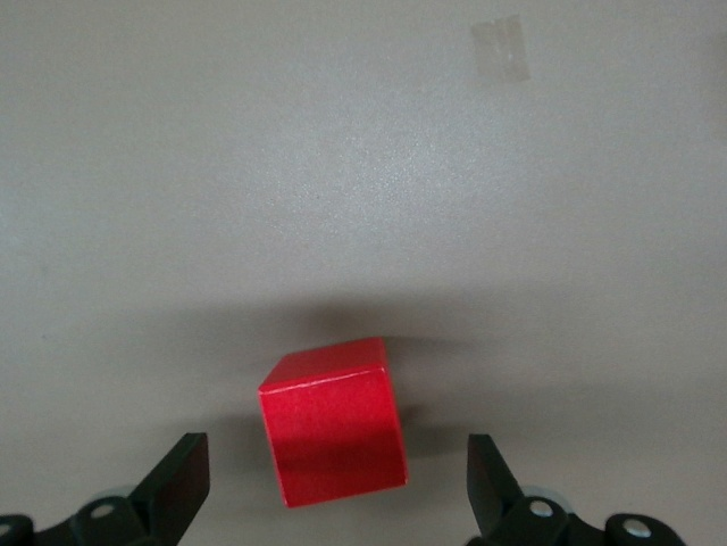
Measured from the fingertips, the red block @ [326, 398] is 1.9 centimeters away.
